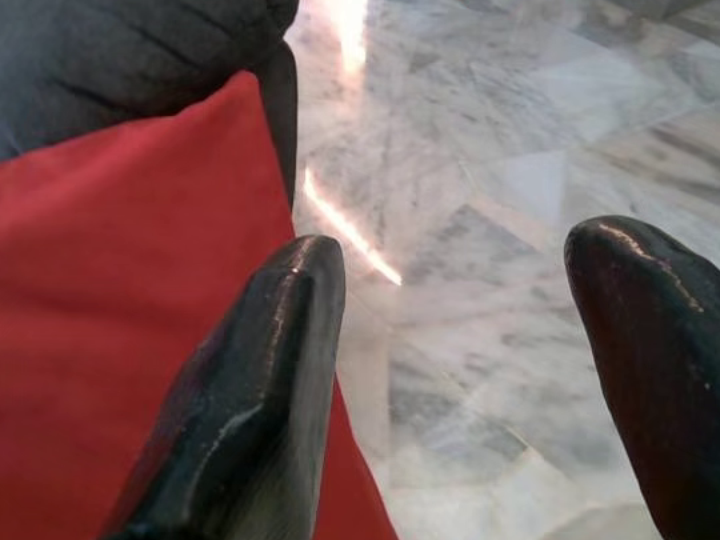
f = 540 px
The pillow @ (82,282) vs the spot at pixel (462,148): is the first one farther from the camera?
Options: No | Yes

No

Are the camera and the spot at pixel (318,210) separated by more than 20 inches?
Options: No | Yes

Yes

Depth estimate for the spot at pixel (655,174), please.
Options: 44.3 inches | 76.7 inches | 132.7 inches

44.3 inches

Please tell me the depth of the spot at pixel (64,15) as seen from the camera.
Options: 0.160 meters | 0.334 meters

0.334 meters

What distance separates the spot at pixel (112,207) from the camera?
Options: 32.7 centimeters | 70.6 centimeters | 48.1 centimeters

32.7 centimeters

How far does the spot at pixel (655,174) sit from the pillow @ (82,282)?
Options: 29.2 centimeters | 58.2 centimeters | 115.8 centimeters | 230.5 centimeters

115.8 centimeters

